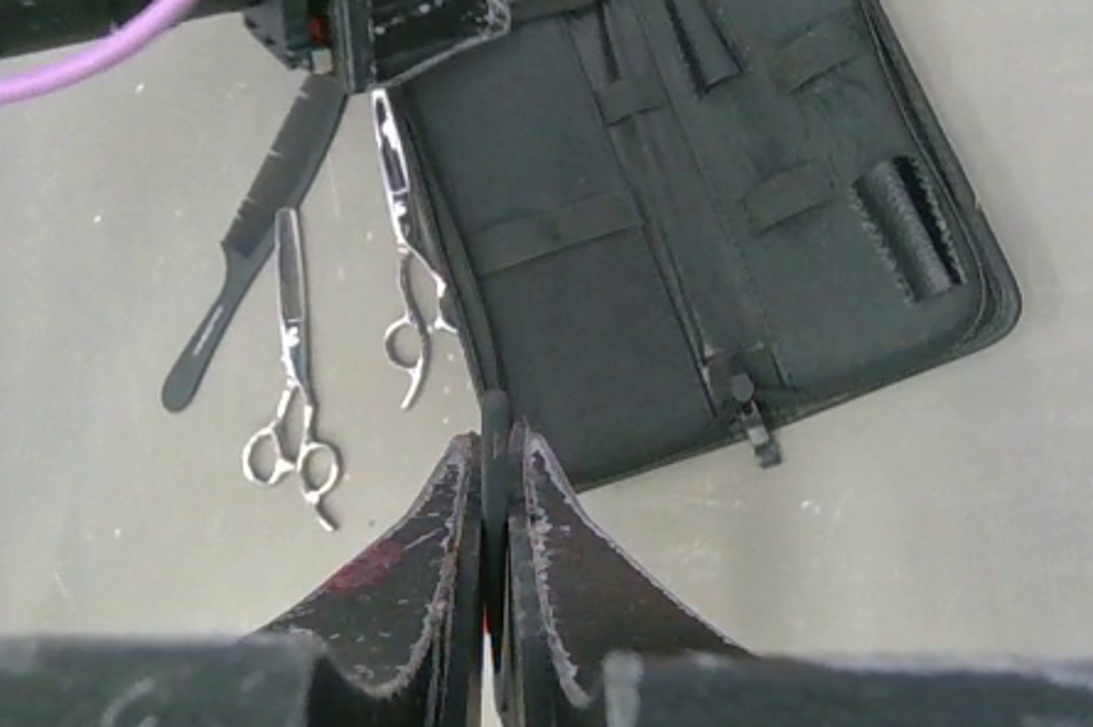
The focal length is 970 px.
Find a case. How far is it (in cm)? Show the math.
Location: (708, 224)
Edge pixels: (459, 320), (920, 89)
Size in the image = √((920 - 459)² + (320 - 89)²) = 516 px
Real size ≈ 21.4 cm
Distance from the camera = focal length · real size / size in the image = 970 · 21.4 / 516 = 40.2 cm
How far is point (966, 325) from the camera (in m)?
0.354
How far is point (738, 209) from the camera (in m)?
0.403
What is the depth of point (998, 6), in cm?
38.0
